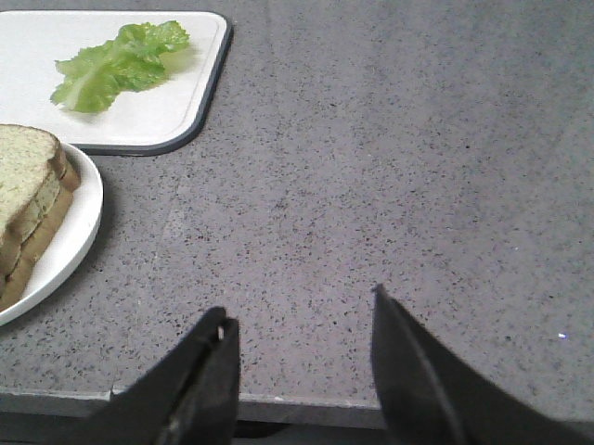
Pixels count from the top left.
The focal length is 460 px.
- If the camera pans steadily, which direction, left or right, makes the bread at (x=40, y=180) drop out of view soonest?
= right
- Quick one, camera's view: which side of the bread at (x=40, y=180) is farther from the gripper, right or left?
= left
